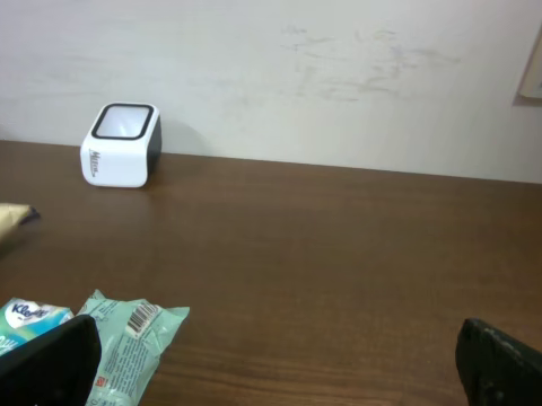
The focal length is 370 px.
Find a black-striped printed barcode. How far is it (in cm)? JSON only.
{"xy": [146, 311], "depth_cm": 27.0}
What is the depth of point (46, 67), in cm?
58.7
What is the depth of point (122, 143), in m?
0.501
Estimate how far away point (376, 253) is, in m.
0.424
